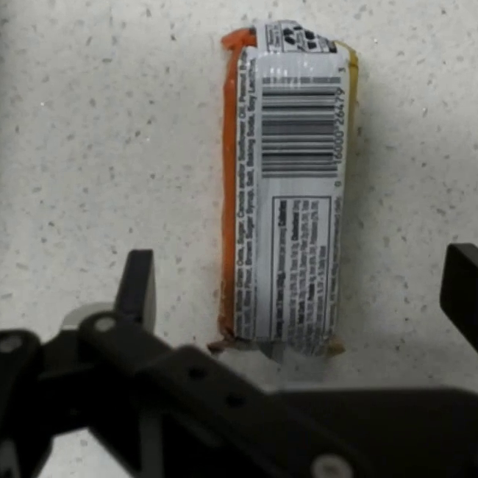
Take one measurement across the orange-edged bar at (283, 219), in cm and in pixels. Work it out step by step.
True size ~ 12.7 cm
Edges: (278, 362), (291, 21)
Apparent size = sqrt((291 - 278)**2 + (362 - 21)**2) = 341 px
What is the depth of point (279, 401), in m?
0.082
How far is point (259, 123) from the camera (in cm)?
17.0
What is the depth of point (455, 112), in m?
0.196
